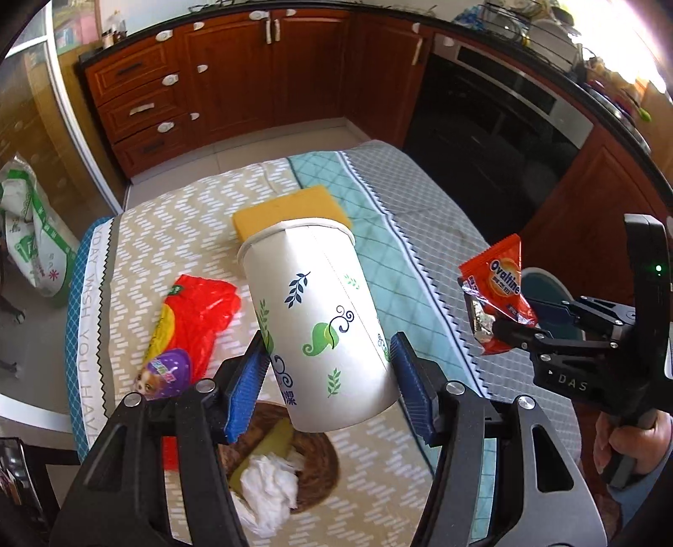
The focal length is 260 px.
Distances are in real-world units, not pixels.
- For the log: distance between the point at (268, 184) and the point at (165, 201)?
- About 153 mm.
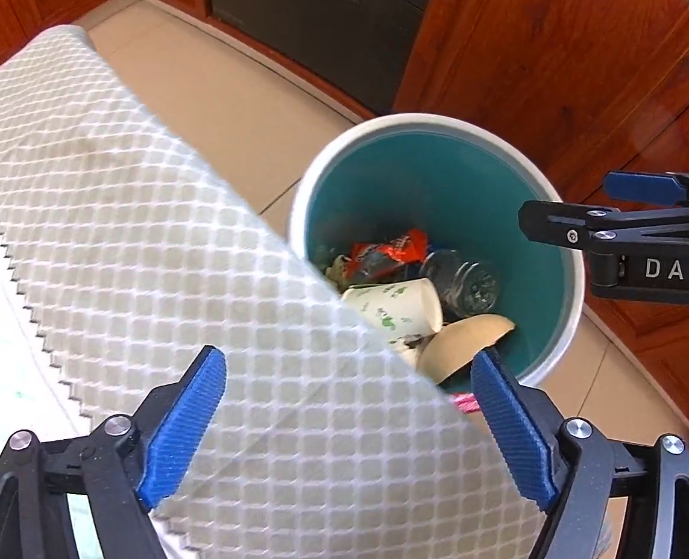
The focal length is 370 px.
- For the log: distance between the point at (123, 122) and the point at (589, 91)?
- About 508 mm.
